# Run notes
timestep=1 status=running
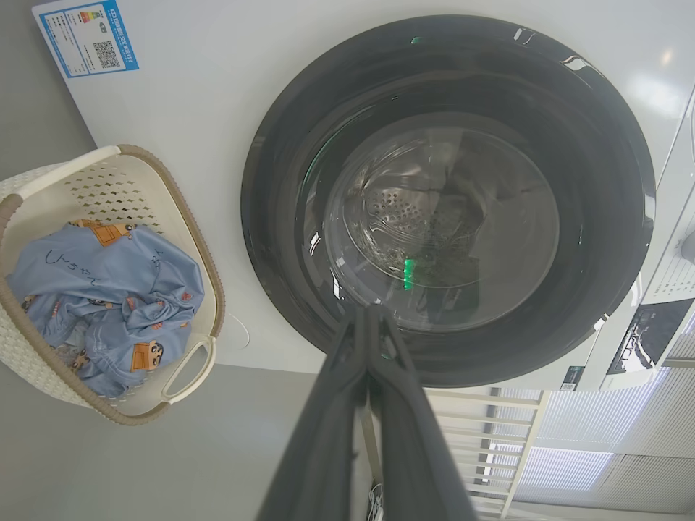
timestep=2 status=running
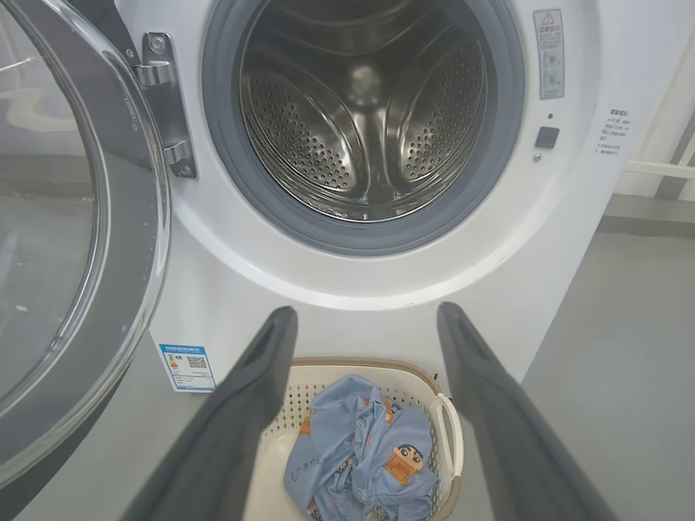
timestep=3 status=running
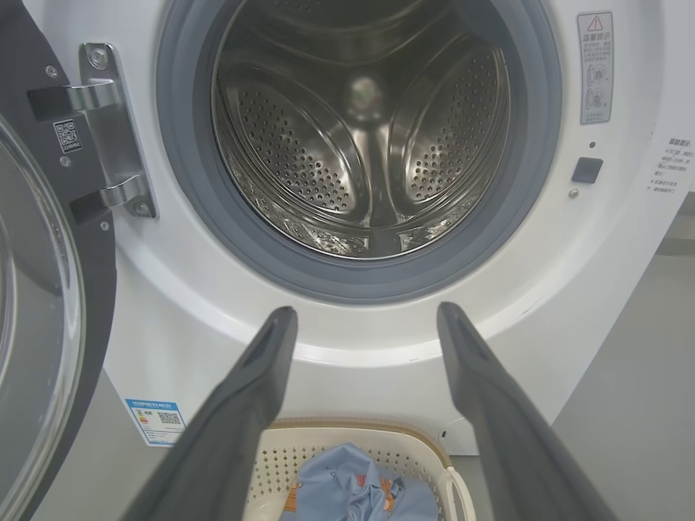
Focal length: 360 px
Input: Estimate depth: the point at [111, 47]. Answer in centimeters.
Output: 25.0
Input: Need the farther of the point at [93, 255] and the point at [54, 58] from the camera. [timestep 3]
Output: point at [93, 255]
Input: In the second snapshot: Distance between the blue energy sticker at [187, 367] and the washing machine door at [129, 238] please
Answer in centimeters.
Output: 32.3
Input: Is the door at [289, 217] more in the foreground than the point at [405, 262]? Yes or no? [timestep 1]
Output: Yes.
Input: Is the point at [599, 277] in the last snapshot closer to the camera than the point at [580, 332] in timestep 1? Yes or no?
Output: Yes.
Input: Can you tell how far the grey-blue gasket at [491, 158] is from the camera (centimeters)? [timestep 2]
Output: 37.0
